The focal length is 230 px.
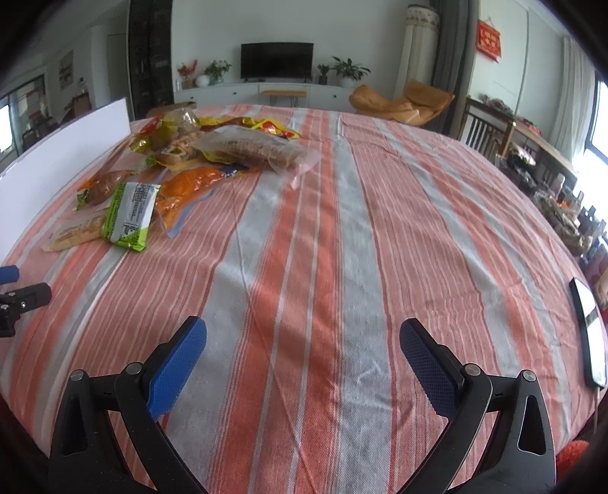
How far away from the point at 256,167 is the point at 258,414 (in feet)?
0.74

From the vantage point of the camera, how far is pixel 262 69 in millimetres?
2160

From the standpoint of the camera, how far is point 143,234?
14.9 centimetres

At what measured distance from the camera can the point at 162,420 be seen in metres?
0.08

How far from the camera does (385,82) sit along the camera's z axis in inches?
83.36

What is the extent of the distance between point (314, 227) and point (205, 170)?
13.2 cm

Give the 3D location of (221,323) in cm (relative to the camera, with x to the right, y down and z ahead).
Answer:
(-4.3, 3.9, 11.9)

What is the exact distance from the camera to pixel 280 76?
222.1cm

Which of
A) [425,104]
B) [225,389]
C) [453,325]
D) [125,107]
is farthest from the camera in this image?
[425,104]

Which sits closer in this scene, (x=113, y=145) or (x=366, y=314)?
(x=366, y=314)

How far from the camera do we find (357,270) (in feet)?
0.50

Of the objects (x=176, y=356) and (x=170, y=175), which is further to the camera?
(x=170, y=175)

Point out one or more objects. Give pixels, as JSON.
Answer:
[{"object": "white board", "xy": [72, 133]}]

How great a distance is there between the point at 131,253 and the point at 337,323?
15.8 centimetres

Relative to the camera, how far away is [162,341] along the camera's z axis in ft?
0.35

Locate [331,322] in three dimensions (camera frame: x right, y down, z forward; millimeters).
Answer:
(17, 38, 124)

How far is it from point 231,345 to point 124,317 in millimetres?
75

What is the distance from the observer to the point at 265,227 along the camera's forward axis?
0.581 ft
